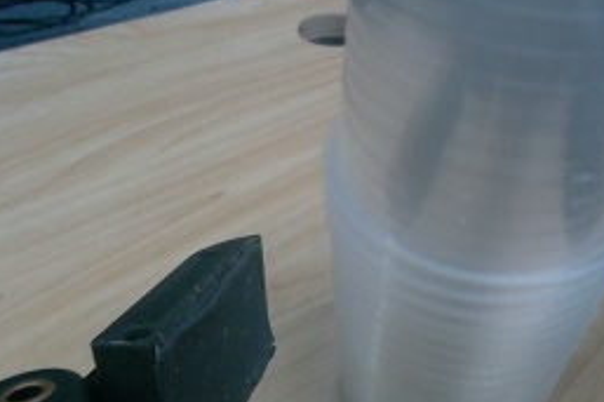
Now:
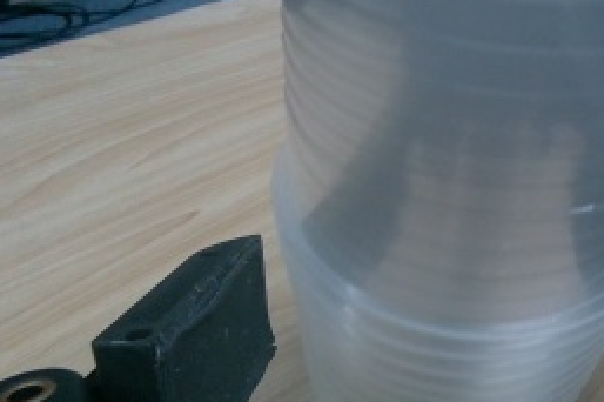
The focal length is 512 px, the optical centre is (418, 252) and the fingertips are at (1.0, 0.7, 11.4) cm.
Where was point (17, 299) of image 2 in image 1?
[60, 268]
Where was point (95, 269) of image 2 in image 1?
[130, 242]
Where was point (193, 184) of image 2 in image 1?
[219, 166]
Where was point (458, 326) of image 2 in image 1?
[477, 270]
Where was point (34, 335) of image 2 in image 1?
[77, 299]
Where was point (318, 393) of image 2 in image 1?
[347, 344]
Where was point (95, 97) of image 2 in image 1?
[122, 83]
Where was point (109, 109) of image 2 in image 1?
[136, 94]
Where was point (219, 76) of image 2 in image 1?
[240, 66]
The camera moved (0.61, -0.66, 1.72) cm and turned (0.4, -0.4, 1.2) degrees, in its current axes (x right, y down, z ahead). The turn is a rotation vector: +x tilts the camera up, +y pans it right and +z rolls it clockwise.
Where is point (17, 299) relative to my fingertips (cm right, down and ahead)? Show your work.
In image 1: (60, 268)
Lens distortion: small
Corrected for the turn = (60, 268) rotated by (-0.4, 0.4, -1.2) degrees = (66, 279)
Parallax in x = 66 - 17 = 49 px
Pixels from centre = 66 - 418 = -352 px
Depth = (focal length * move right - pixels from centre * move ahead) / parallax = (512 * 0.61 - (-352) * 1.72) / 49 = (312.32 - (-605.44)) / 49 = 917.76 / 49 = 18.7 cm
Right of the camera ~ -14.8 cm
Down from the camera ~ 1.8 cm
From the fingertips = (right, down, depth) - fingertips = (-14.8, 1.8, 18.7) - (1.0, 0.7, 11.4) = (-15.8, 1.1, 7.3) cm
Would the fingertips close on that exact spot? no
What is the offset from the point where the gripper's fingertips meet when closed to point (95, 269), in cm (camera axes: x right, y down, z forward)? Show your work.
In image 1: (130, 242)
Lens distortion: small
Corrected for the turn = (130, 242) rotated by (-0.4, 0.4, -1.2) degrees = (135, 252)
Parallax in x = 135 - 95 = 40 px
Pixels from centre = 135 - 418 = -283 px
Depth = (focal length * move right - pixels from centre * move ahead) / parallax = (512 * 0.61 - (-283) * 1.72) / 40 = (312.32 - (-486.76)) / 40 = 799.08 / 40 = 20.0 cm
Right of the camera = (x - centre x) * depth / focal length = (95 - 418) * 20.0 / 512 = -12.6 cm
Down from the camera = (y - centre y) * depth / focal length = (269 - 252) * 20.0 / 512 = 0.7 cm
From the fingertips = (right, down, depth) - fingertips = (-12.6, 0.7, 20.0) - (1.0, 0.7, 11.4) = (-13.6, 0.0, 8.6) cm
Would the fingertips close on that exact spot? no
